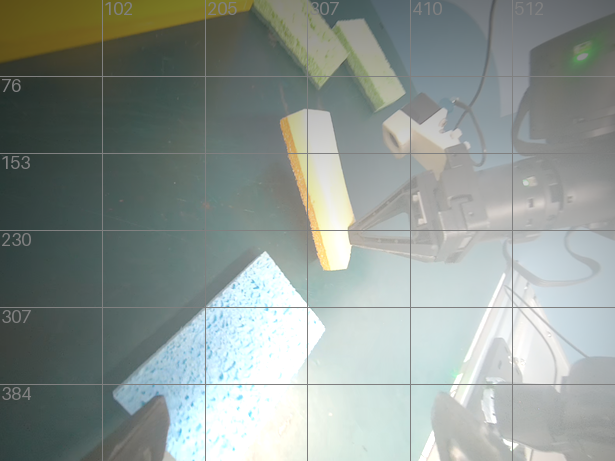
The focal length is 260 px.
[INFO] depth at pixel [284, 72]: 29.7 cm
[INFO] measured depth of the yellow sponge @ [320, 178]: 21.0 cm
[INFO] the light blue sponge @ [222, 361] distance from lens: 15.6 cm
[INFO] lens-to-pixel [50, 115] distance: 15.9 cm
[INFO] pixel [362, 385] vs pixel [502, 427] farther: pixel [502, 427]
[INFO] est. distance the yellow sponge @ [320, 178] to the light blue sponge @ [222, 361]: 13.9 cm
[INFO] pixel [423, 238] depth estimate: 21.8 cm
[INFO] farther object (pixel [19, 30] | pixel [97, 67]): pixel [97, 67]
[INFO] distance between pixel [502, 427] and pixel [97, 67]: 49.4 cm
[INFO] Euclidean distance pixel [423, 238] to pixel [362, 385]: 13.2 cm
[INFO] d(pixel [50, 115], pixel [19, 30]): 4.5 cm
